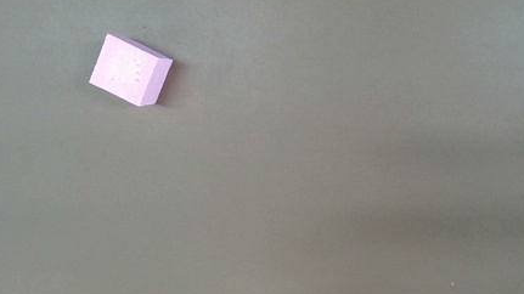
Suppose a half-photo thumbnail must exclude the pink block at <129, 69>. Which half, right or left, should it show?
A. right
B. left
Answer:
A.
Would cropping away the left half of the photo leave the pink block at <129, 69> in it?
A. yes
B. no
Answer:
B.
